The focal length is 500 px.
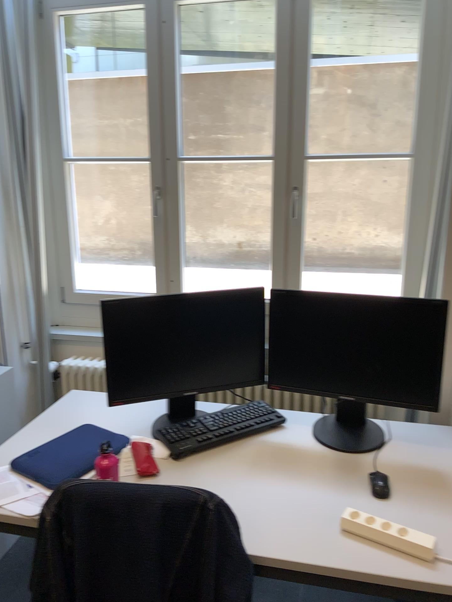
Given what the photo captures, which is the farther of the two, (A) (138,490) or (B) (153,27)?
(B) (153,27)

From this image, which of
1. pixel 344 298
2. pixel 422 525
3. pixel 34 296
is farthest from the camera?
pixel 34 296

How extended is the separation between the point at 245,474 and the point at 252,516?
0.66ft

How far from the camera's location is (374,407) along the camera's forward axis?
6.36 ft

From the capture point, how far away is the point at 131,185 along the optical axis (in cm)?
486

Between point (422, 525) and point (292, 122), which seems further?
point (292, 122)

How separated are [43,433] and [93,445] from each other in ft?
0.80

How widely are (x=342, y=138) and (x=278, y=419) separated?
2906mm

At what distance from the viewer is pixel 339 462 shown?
1616 mm

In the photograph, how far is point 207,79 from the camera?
166 inches

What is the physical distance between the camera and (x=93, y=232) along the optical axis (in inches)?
188

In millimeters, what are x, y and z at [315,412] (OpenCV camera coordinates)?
(409, 507, 2292)

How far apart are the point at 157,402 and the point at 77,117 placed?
2026 mm

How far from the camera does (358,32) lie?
3.87 metres

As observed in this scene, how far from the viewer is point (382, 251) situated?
4.21 meters

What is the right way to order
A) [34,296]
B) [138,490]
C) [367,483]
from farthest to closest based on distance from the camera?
[34,296] → [367,483] → [138,490]

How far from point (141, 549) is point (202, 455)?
0.62m

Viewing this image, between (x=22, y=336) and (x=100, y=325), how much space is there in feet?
3.38

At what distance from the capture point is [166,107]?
2431 mm

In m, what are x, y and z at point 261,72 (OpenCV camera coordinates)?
(0.29, -1.84, 4.02)

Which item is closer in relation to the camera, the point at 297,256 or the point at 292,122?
the point at 292,122

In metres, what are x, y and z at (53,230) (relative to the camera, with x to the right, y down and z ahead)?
(-0.93, -0.38, 2.69)

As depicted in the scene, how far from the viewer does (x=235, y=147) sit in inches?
167
